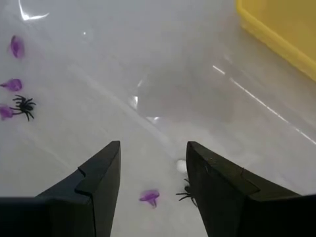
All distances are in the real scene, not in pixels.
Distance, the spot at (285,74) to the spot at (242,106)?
0.047 m.

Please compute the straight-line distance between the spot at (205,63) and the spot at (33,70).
0.192 m.

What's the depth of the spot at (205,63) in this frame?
0.217 m.

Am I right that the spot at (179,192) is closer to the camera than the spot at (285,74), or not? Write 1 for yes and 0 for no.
0

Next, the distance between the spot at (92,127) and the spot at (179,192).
0.123 m.

